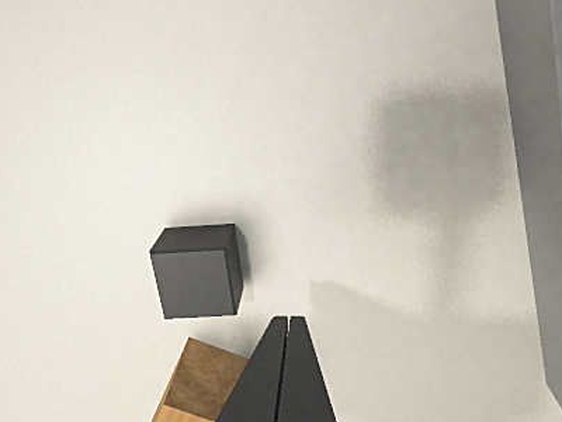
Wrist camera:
pixel column 367, row 308 vs pixel column 17, row 40 closest: pixel column 17, row 40
the block @ column 197, row 270 z distance from camera: 7.3 inches
estimated depth of pixel column 68, row 248: 8.3 inches
